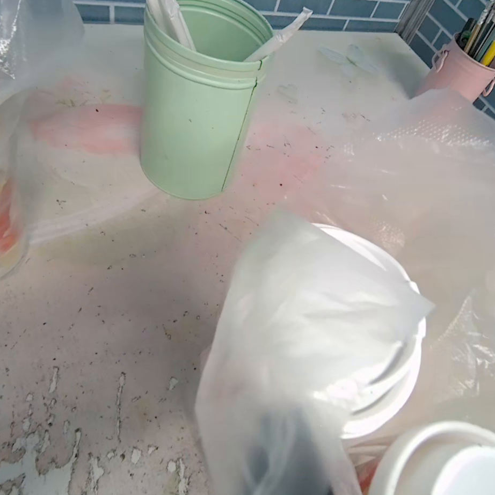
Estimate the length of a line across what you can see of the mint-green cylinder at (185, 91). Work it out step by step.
Actual size ≈ 9.4 cm
Opposite edges: (145, 90), (256, 93)
Size in pixels = √((256 − 145)² + (93 − 90)²) = 111 px
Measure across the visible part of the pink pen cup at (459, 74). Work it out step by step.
Actual size ≈ 10.7 cm
Opposite edges: (432, 64), (492, 88)
Size in pixels = √((492 − 432)² + (88 − 64)²) = 65 px
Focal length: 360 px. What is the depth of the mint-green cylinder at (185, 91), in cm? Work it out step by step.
Depth = focal length × actual size / size in pixels = 360 × 9.4 / 111 = 30.5 cm
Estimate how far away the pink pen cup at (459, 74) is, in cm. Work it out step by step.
Depth = focal length × actual size / size in pixels = 360 × 10.7 / 65 = 59.3 cm
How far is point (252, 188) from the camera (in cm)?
41.6
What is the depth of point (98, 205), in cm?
34.2
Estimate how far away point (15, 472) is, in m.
0.225
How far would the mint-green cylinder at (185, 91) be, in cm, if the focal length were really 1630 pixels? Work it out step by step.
Depth = focal length × actual size / size in pixels = 1630 × 9.4 / 111 = 138.0 cm
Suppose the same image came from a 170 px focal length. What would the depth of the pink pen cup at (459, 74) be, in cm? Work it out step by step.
Depth = focal length × actual size / size in pixels = 170 × 10.7 / 65 = 28.0 cm
